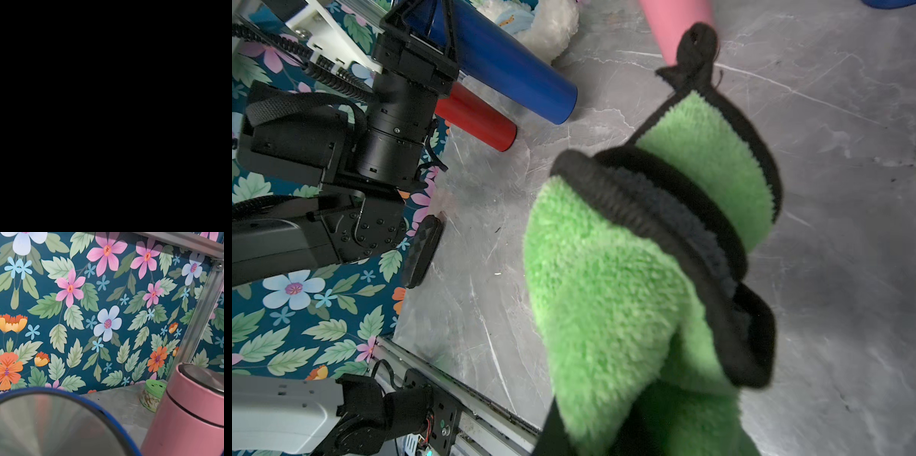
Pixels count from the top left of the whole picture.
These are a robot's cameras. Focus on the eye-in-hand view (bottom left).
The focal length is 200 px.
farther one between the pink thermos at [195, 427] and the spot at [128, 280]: The spot at [128, 280].
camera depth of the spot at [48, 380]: 470 mm.
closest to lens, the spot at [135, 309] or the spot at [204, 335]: The spot at [135, 309].
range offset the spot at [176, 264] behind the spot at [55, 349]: 150 mm.
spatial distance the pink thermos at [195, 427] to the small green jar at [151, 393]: 350 mm.
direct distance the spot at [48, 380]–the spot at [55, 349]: 78 mm.
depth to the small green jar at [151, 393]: 587 mm.
